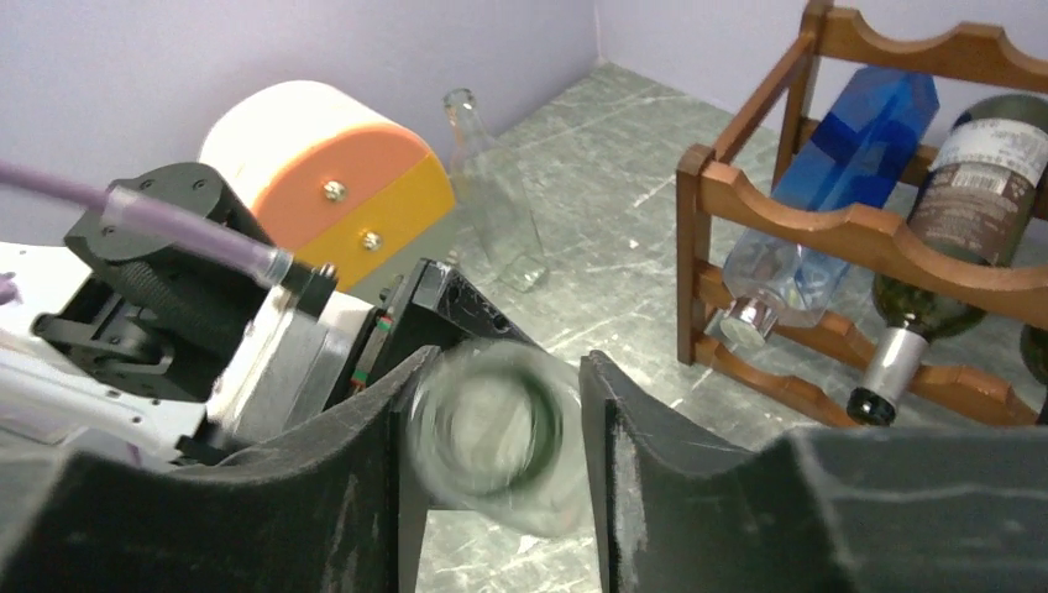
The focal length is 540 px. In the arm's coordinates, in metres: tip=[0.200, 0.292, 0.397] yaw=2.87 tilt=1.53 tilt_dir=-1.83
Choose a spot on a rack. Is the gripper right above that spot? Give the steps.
Rack: pixel (860, 234)
Spot straight below the gripper: below the image
Gap right in the image ≈ 0.173 m
Gap up in the image ≈ 0.144 m
Image right, in the arm's axes = (cos(yaw), sin(yaw)) = (cos(2.87), sin(2.87)) = (-0.963, 0.268)
Image up, in the arm's axes = (-sin(yaw), cos(yaw)) = (-0.268, -0.963)
Move = gap right · image right + gap up · image up = 0.173 · (-0.963, 0.268) + 0.144 · (-0.268, -0.963) = (-0.205, -0.092) m
Target = tip + move = (0.200, 0.292) + (-0.205, -0.092) = (-0.005, 0.200) m
Distance to move = √((-0.205)² + (-0.092)²) = 0.225 m
Lined up (within 0.02 m)? 0.225 ≥ 0.02, so no
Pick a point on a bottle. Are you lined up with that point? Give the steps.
Bottle: pixel (969, 215)
Spot straight below the gripper: below the image
Gap right in the image ≈ 0.277 m
Gap up in the image ≈ 0.198 m
Image right, in the arm's axes = (cos(yaw), sin(yaw)) = (cos(2.87), sin(2.87)) = (-0.963, 0.268)
Image up, in the arm's axes = (-sin(yaw), cos(yaw)) = (-0.268, -0.963)
Move = gap right · image right + gap up · image up = 0.277 · (-0.963, 0.268) + 0.198 · (-0.268, -0.963) = (-0.320, -0.116) m
Target = tip + move = (0.200, 0.292) + (-0.320, -0.116) = (-0.120, 0.176) m
Distance to move = √((-0.320)² + (-0.116)²) = 0.340 m
Lined up (within 0.02 m)? 0.340 ≥ 0.02, so no
